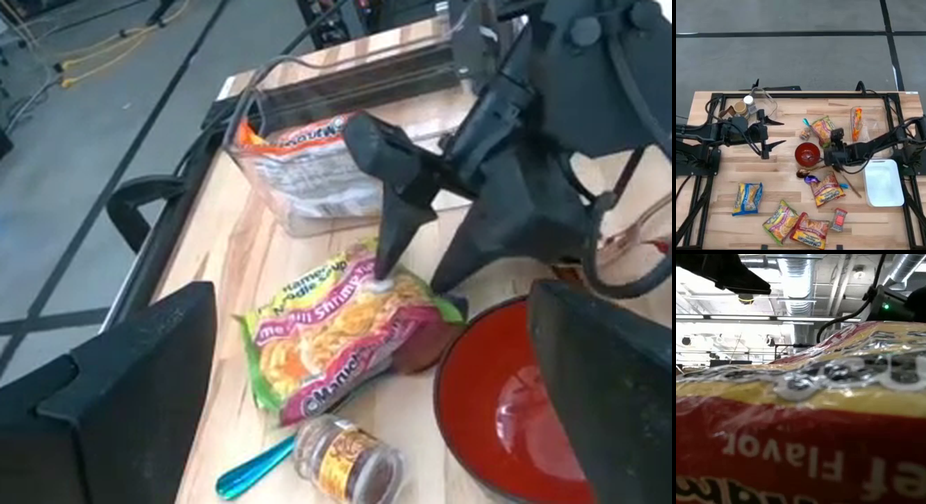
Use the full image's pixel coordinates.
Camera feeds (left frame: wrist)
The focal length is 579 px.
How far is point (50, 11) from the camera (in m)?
5.214
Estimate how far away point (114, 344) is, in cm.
7.7
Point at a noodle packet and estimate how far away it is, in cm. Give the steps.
Location: (336, 325)
Edges: (252, 382), (415, 276)
Apparent span = sqrt((415 - 252)**2 + (382 - 276)**2) = 194 px
Physical span ~ 13.1 cm
Distance = focal length * physical span / apparent span = 579 * 13.1 / 194 = 39.1 cm
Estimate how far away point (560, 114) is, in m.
0.257
